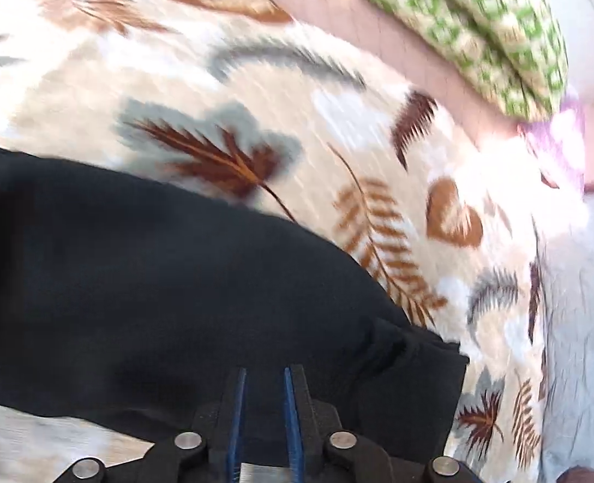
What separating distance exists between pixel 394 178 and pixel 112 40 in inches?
12.27

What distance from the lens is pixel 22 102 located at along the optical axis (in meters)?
0.158

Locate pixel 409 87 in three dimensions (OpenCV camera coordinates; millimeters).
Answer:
(183, -250, 477)

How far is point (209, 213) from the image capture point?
0.185 m

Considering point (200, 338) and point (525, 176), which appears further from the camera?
point (525, 176)

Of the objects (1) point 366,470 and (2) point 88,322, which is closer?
(1) point 366,470

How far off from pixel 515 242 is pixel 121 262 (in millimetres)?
625

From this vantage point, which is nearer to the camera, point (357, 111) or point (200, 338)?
point (200, 338)

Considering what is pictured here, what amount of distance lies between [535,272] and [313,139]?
1.823ft

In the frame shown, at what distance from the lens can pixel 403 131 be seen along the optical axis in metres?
0.414

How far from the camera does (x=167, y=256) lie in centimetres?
16.1

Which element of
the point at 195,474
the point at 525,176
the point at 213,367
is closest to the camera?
the point at 195,474

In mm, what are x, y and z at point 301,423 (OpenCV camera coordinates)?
(2, 48, 79)

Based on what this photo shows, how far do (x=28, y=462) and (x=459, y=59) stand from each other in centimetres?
60.9

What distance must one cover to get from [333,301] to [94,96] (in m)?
0.221

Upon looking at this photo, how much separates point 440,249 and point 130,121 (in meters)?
0.334

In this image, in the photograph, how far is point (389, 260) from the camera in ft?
0.994

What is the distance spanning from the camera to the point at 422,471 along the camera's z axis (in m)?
0.065

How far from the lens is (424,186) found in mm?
390

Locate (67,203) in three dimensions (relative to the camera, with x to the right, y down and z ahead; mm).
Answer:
(-111, -23, 137)

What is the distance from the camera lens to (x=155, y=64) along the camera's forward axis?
0.236 m

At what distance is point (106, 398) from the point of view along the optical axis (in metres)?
0.127

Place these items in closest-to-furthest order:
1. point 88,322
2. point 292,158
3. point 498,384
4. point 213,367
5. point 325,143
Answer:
point 88,322 < point 213,367 < point 292,158 < point 325,143 < point 498,384
